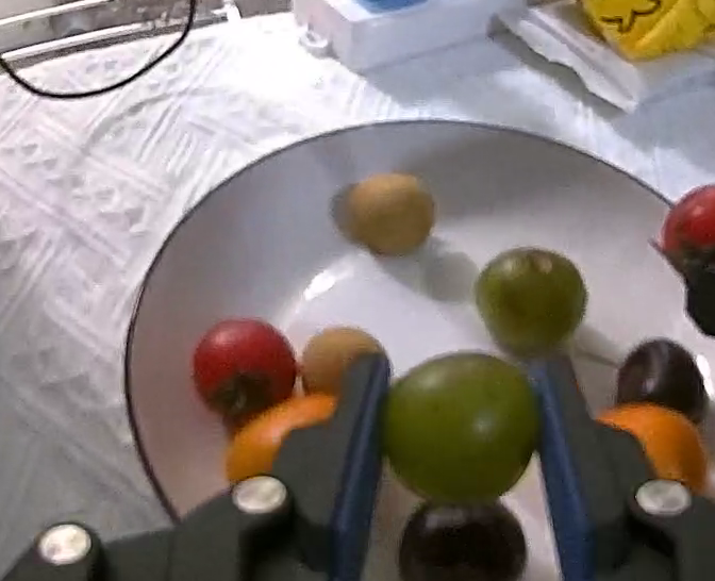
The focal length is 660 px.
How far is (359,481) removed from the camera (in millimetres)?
92

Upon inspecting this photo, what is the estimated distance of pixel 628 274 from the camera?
0.661 ft

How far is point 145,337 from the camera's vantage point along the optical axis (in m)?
0.16

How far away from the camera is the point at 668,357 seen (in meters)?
0.16

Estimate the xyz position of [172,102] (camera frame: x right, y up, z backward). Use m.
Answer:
(-0.083, 0.080, -0.272)

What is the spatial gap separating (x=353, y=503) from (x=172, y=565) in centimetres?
2.7

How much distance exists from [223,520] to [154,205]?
17.4 centimetres

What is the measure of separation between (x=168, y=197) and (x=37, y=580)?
0.18 metres

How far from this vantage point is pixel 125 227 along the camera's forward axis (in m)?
0.23

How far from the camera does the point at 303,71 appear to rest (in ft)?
0.96

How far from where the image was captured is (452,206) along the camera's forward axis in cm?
22.2

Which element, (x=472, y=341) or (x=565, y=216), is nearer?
(x=472, y=341)

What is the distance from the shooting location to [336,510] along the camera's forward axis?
0.08m

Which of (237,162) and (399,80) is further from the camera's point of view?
(399,80)

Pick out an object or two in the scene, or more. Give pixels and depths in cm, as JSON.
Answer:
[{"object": "plate", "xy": [248, 208], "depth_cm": 20.1}, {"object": "green fruit", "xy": [458, 426], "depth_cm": 10.6}]

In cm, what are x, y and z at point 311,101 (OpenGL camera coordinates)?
(-2.2, 8.2, -27.8)

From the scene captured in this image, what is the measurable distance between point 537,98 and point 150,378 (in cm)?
21.5

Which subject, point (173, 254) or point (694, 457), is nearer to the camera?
point (694, 457)
